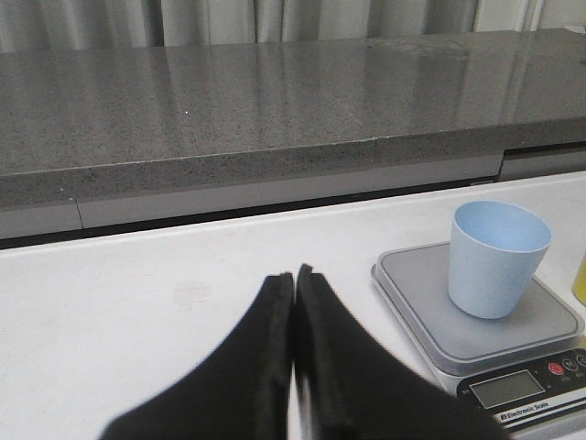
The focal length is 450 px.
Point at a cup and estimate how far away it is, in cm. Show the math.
Location: (479, 274)
Opposite edges: (493, 318), (504, 201)
Span in the image = √((504 - 493)² + (318 - 201)²) = 118 px
Actual span ≈ 10.0 cm
Distance = focal length × actual span / span in the image = 450 × 10.0 / 118 = 38.1 cm
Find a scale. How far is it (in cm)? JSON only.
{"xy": [517, 366], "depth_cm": 36.9}
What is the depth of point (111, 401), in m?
0.363
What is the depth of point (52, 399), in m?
0.364
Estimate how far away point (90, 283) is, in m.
0.482
